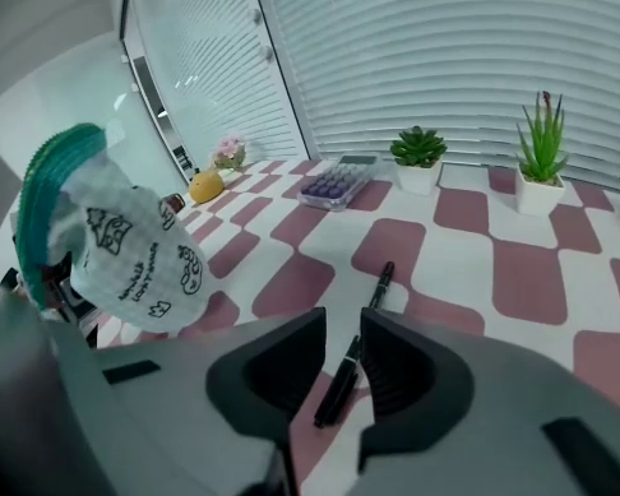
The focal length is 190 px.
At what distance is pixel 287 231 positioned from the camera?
0.898 ft

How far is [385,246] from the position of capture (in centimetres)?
19.3

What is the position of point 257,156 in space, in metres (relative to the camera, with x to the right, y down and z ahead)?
(-0.193, -0.312, 0.623)

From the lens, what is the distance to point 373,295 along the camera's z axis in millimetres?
156

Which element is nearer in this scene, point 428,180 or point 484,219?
point 484,219

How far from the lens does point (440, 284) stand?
0.466 feet

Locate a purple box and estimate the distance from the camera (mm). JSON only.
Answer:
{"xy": [336, 186], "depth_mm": 262}

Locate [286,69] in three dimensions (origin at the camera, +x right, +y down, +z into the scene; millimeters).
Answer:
(-70, -393, 327)

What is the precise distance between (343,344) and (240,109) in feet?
2.237

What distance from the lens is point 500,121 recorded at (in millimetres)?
167

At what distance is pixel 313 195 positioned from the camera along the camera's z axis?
271 mm

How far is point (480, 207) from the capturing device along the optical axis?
0.172m

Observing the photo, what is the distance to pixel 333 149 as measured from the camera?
43.1 centimetres

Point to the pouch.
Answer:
[126, 245]

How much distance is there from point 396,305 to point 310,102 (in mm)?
446

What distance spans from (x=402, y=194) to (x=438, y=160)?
0.069m

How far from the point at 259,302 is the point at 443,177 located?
0.983 ft

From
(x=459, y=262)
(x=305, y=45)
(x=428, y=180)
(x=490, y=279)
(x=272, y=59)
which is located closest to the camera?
(x=490, y=279)
